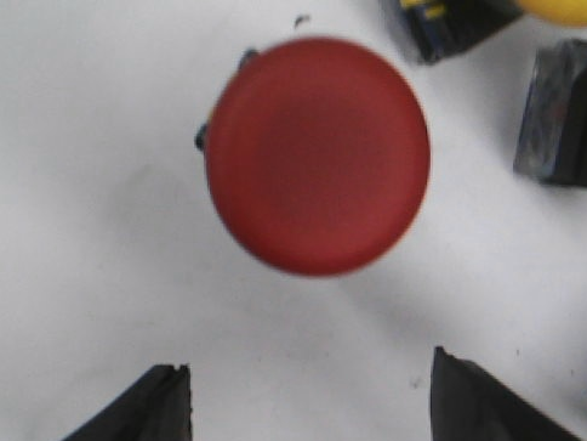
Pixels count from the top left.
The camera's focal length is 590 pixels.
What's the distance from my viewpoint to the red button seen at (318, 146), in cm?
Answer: That's 9.7 centimeters.
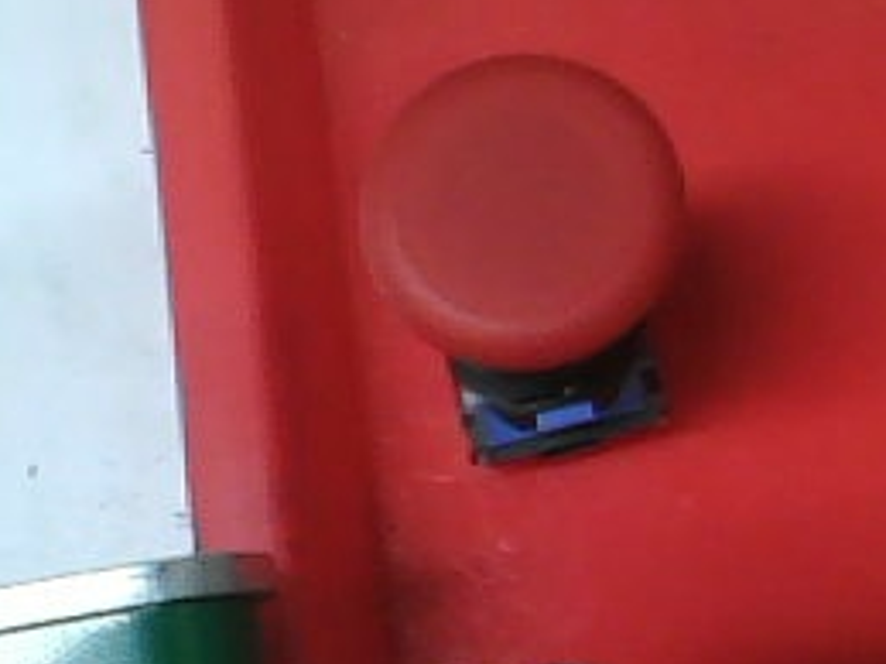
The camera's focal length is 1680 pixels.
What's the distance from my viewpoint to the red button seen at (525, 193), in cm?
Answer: That's 19.7 centimeters.
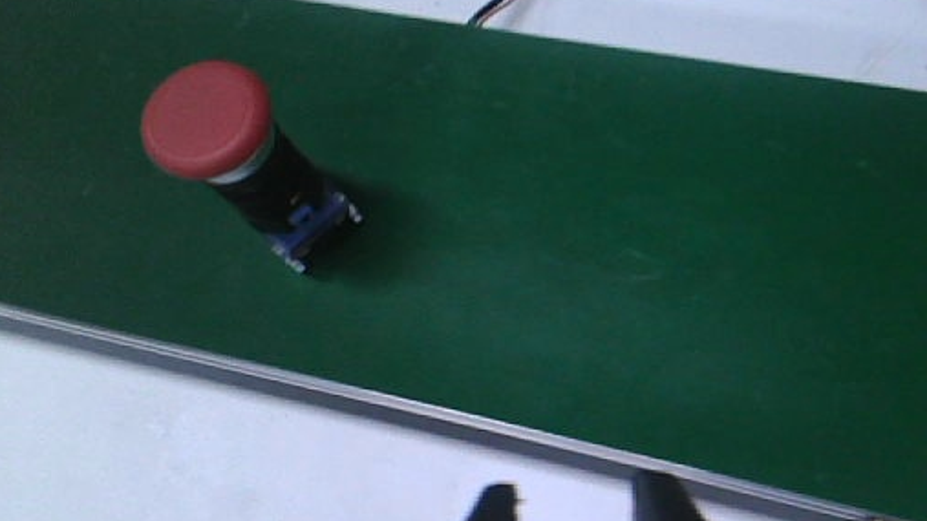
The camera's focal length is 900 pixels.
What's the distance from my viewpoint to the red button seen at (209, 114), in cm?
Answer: That's 23.8 centimeters.
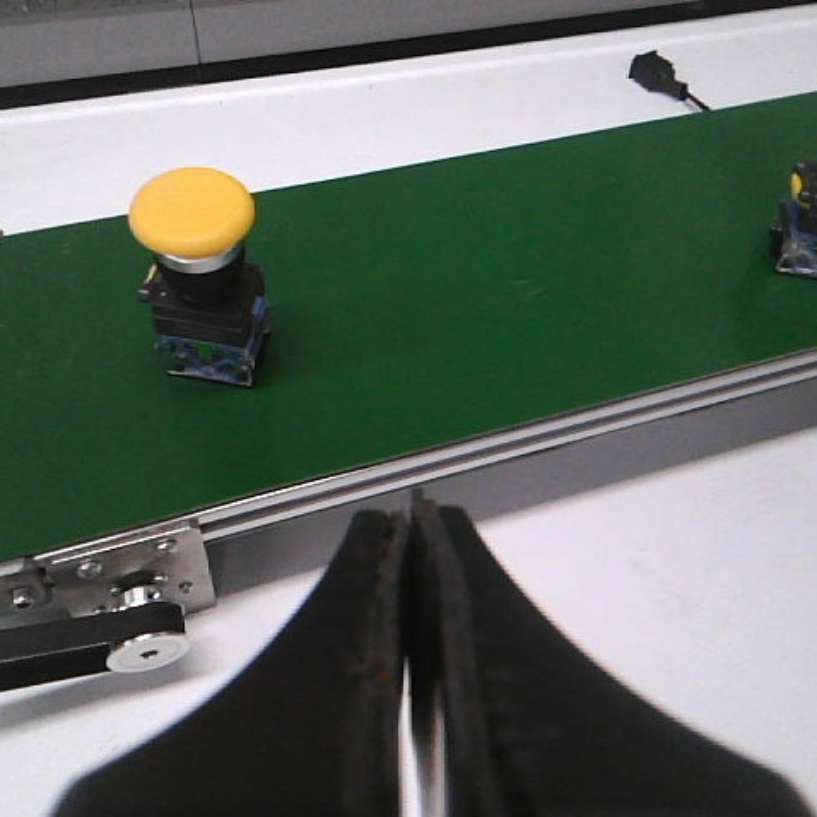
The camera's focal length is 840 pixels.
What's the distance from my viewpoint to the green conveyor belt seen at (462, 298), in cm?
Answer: That's 34.6 centimeters.
